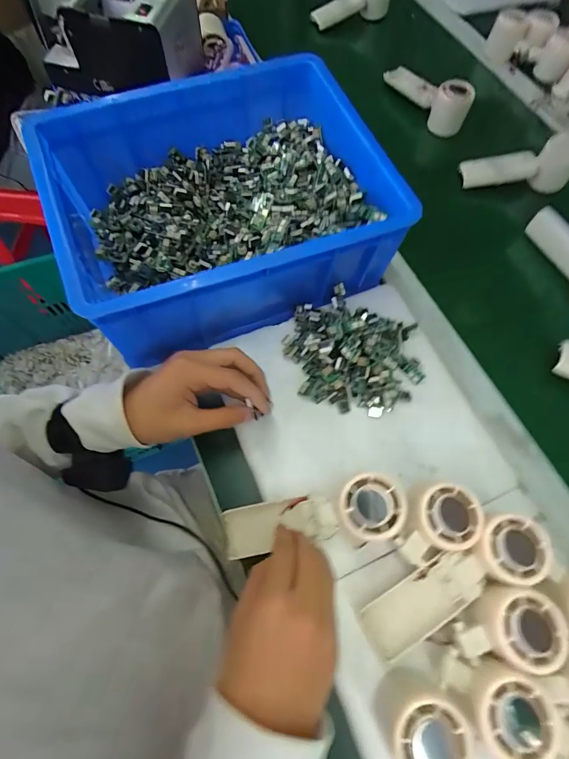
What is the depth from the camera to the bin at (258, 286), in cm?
41.6
